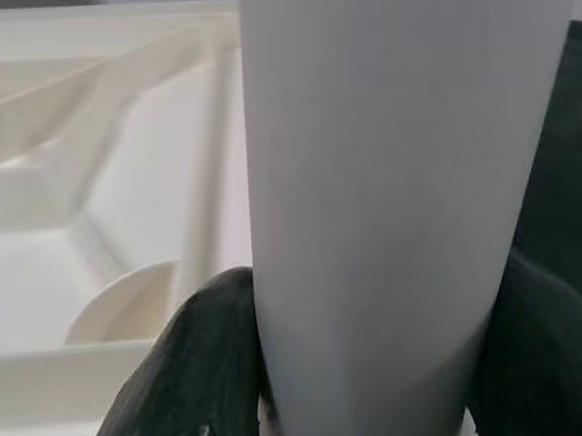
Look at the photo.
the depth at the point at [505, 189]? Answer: Close to 59 mm.
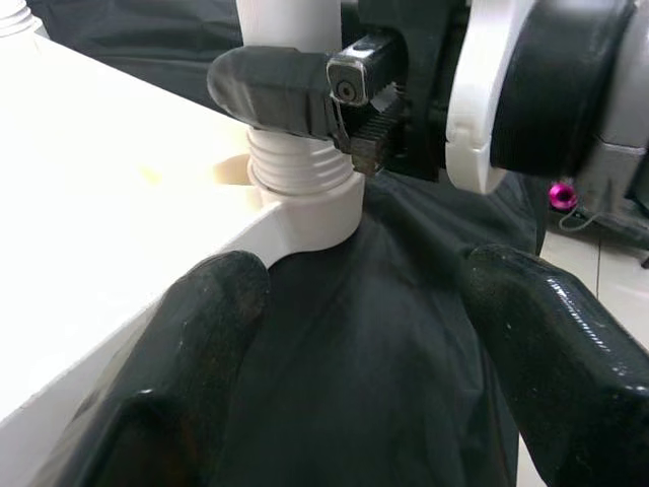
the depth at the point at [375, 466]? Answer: Close to 149 mm.
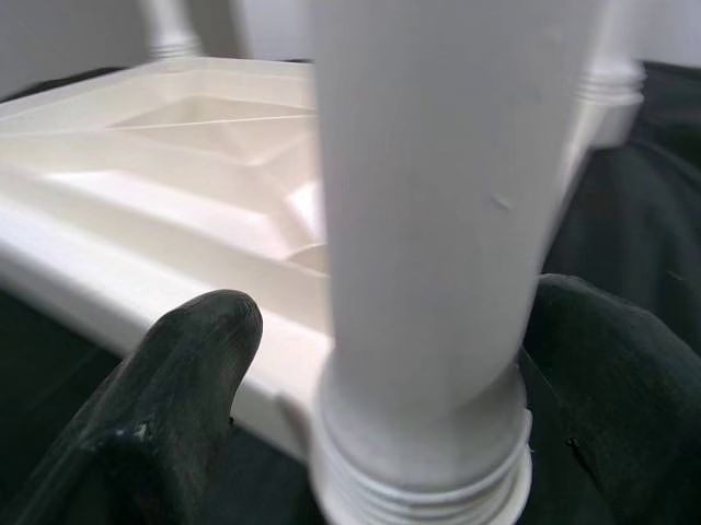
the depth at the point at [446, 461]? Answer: Close to 77 mm.
